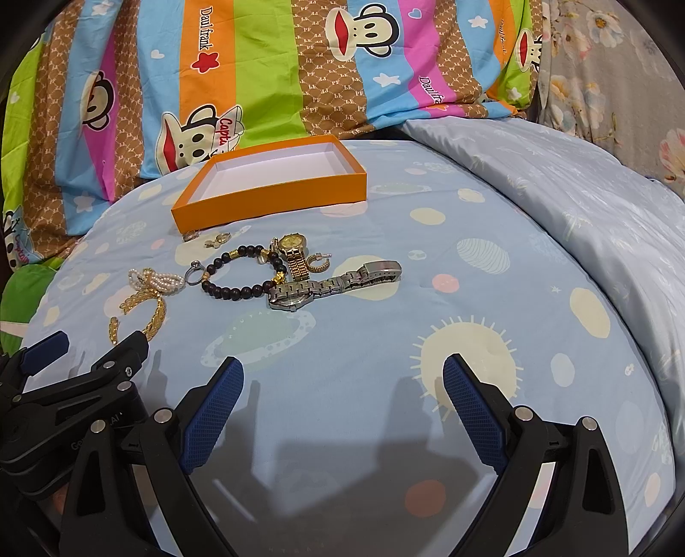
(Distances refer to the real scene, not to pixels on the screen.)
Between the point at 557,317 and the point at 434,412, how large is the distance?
0.414ft

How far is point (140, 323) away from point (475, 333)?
243 millimetres

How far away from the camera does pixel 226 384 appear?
94 millimetres

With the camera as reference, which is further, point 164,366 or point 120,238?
point 120,238

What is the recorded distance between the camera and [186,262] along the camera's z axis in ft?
0.696

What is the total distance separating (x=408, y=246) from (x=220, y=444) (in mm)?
192

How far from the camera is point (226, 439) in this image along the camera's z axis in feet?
0.359

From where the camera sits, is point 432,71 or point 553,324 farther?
point 432,71

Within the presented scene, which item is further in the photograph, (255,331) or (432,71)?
(432,71)

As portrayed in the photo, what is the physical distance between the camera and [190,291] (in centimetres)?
18.5

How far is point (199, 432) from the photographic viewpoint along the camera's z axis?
66mm

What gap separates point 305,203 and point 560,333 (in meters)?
0.254

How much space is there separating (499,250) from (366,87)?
50.8cm

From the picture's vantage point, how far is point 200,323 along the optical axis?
16.2 cm

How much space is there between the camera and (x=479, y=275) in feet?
0.604

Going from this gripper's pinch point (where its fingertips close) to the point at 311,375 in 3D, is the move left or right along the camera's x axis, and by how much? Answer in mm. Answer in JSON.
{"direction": "left", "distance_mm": 19}

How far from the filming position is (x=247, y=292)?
175 millimetres

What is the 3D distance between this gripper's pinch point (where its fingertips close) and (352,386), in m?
0.015

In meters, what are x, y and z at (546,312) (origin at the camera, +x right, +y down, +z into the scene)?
(0.151, 0.018, 0.156)

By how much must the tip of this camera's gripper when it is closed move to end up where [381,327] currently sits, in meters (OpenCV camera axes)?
(0.021, -0.013, 0.027)

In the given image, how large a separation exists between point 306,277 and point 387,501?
0.150 m

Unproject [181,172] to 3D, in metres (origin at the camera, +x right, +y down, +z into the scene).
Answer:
(-0.316, -0.224, 0.408)

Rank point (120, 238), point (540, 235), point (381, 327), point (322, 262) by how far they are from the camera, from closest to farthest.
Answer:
1. point (381, 327)
2. point (322, 262)
3. point (540, 235)
4. point (120, 238)

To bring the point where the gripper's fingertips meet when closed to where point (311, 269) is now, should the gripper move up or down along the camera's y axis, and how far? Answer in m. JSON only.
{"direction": "up", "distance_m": 0.050}

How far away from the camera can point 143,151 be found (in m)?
0.421

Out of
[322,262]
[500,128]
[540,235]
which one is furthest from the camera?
[500,128]

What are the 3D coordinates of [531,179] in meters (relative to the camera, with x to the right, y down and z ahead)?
(0.245, -0.143, 0.264)
